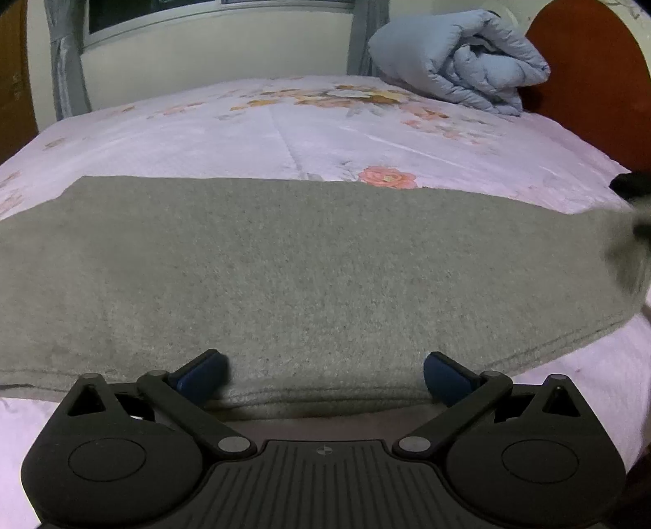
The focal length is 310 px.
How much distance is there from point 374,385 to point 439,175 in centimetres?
25.3

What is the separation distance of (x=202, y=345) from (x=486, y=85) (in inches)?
39.11

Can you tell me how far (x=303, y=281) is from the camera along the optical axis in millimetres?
174

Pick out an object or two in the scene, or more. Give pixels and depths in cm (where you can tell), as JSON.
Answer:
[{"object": "grey pants", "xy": [308, 264], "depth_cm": 18.5}, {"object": "rolled light-blue duvet", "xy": [456, 59], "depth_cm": 66.4}, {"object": "pink floral bed sheet", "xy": [283, 129], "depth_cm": 40.8}, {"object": "red-brown headboard", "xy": [592, 71]}]

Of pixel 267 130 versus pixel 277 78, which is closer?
pixel 267 130

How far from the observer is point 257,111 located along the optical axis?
506mm

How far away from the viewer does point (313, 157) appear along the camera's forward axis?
320mm

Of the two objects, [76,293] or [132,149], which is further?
[132,149]

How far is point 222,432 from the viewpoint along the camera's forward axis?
2.52 inches

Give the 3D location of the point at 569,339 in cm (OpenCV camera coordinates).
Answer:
(15.1, 4.4, 14.1)

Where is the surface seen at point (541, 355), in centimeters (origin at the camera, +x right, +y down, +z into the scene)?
(12.0, 4.9, 13.4)

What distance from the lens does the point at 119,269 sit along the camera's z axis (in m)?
0.17

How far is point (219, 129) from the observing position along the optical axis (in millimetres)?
422

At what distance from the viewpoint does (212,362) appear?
0.12 meters

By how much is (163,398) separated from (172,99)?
0.98m

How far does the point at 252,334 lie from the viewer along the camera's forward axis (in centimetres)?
14.5

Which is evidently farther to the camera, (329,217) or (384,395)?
(329,217)

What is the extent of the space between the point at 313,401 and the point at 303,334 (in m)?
0.04
